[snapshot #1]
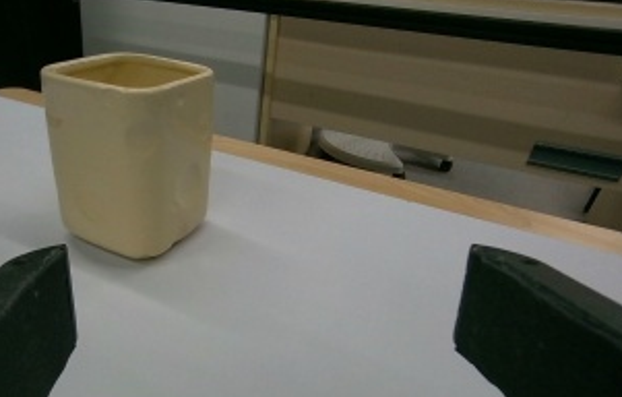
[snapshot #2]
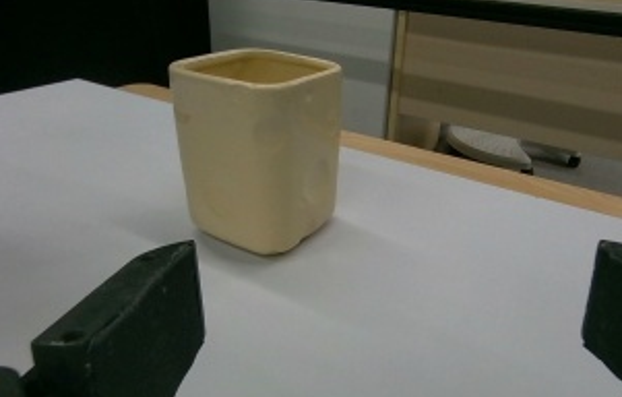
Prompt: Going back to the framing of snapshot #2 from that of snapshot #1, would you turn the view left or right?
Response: left

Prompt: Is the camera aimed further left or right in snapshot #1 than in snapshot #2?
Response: right

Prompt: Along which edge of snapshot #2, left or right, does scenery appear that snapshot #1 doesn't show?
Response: left

